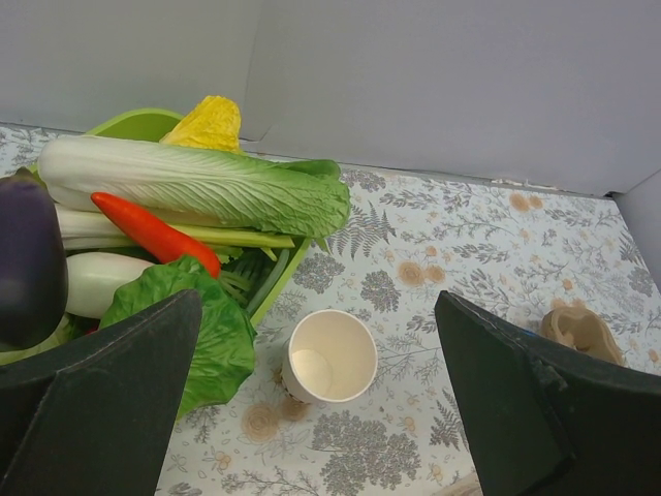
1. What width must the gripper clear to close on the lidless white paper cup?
Roughly 0.092 metres.
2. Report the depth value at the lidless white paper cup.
Depth: 0.471 metres.
